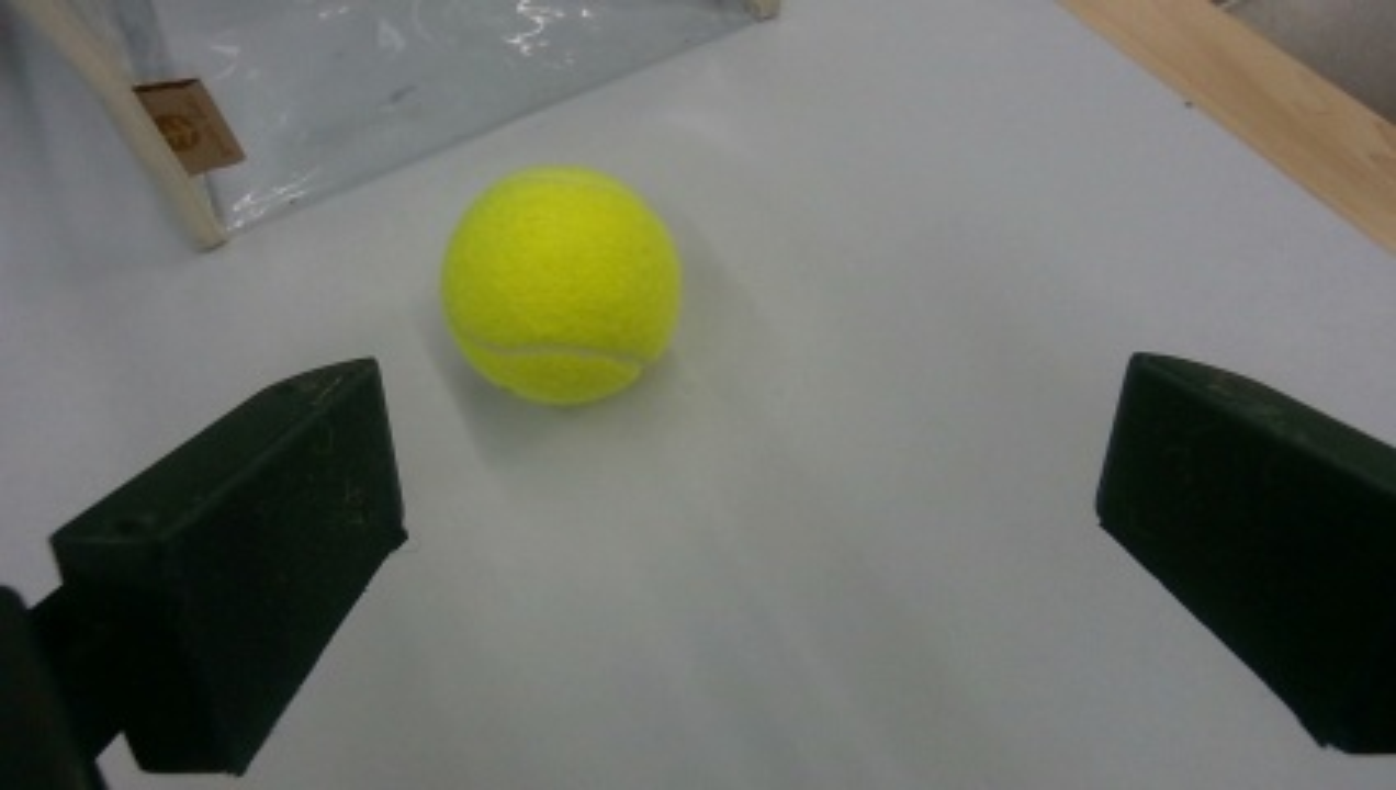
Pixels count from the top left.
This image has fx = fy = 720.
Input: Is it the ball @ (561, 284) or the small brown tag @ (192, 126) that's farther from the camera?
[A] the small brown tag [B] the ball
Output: [A] the small brown tag
